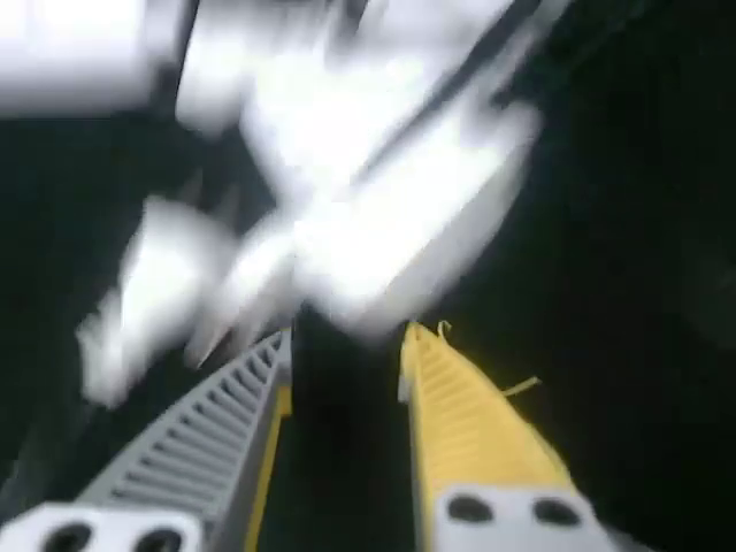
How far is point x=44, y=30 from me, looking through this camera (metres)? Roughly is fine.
About 0.14 metres
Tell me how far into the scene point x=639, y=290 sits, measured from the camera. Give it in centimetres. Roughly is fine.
About 13 centimetres
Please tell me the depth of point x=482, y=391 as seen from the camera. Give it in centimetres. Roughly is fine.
About 11 centimetres
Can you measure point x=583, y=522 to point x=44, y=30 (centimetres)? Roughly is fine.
About 17 centimetres
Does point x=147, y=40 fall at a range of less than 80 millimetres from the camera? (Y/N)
N
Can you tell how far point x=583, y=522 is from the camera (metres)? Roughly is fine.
About 0.07 metres
